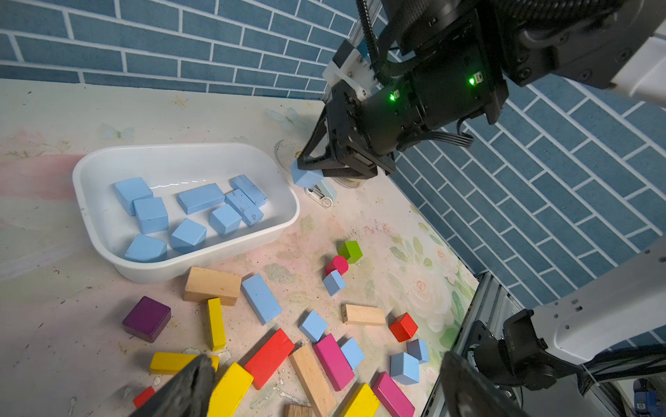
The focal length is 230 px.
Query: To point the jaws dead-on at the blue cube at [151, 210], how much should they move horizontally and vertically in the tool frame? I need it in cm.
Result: left 21.6 centimetres, down 2.9 centimetres
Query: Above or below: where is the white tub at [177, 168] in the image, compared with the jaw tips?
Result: above
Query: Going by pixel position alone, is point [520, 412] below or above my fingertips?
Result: below
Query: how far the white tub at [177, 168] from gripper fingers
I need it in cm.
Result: roughly 34.7 centimetres
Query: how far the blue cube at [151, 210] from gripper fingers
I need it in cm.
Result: roughly 29.7 centimetres
